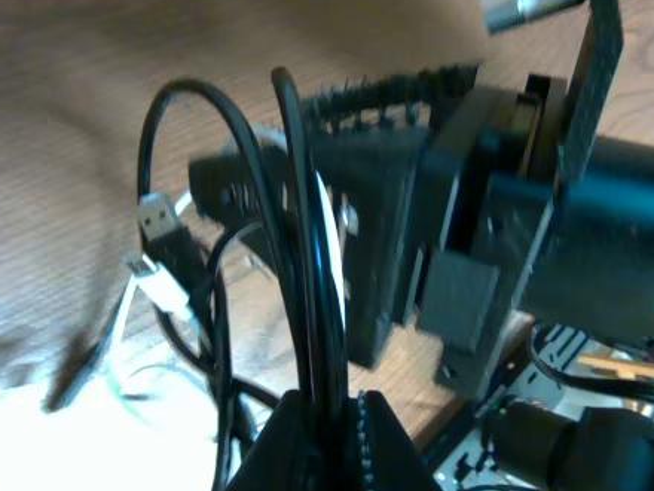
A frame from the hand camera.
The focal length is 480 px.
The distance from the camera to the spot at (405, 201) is 10.6 cm.
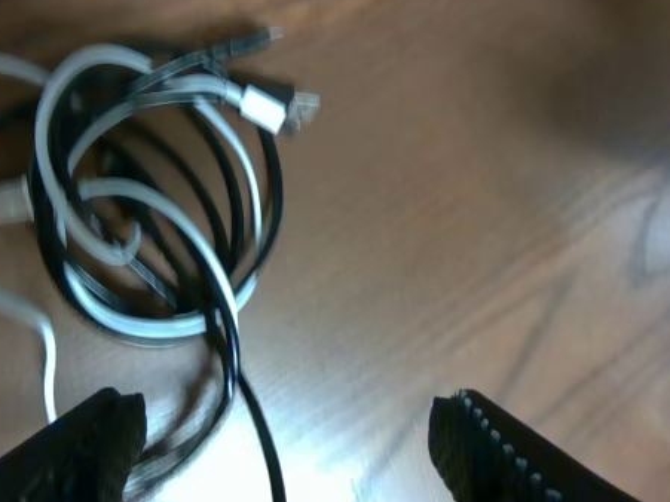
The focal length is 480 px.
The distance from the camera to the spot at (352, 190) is 22.9 cm.
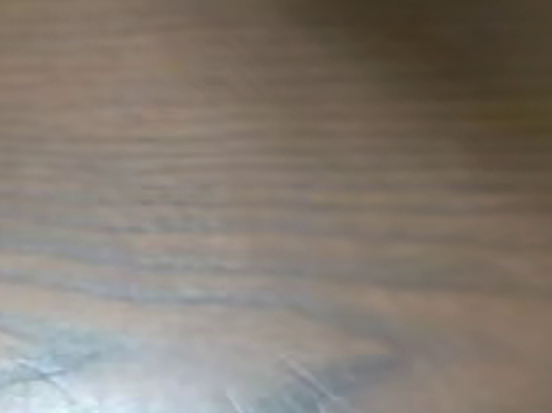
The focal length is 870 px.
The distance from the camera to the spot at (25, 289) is 24.7 cm.
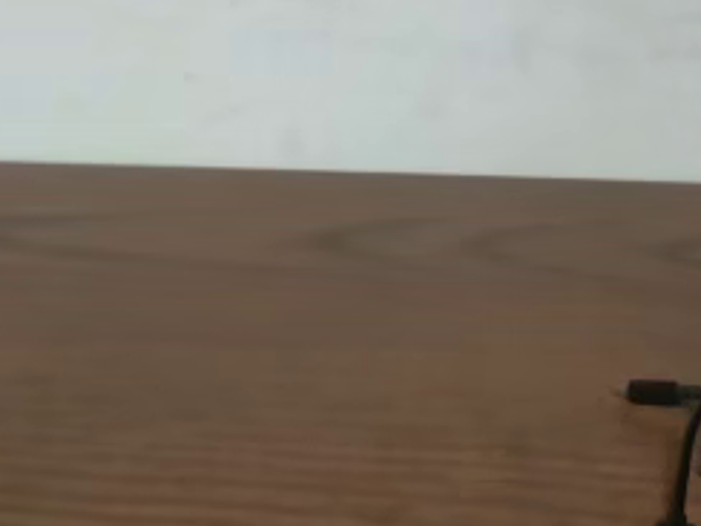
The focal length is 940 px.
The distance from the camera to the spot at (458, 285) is 49.0 cm.
